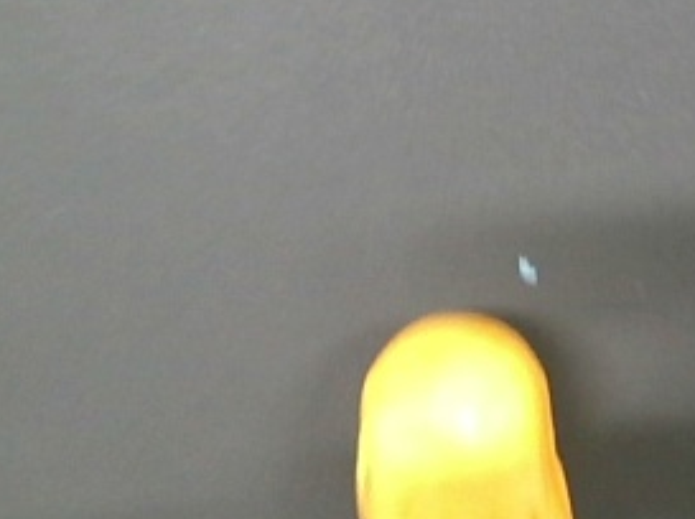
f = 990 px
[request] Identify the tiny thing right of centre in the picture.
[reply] a pale blue speck or fragment
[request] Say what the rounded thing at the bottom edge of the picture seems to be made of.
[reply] It looks like smooth, slightly shiny plastic or rubber.
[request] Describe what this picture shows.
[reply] A rounded yellow-orange object, possibly a gripper fingertip, reaches in from the bottom over a plain dark grey surface with a tiny pale blue speck on it.
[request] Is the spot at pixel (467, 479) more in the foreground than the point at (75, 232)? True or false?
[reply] True
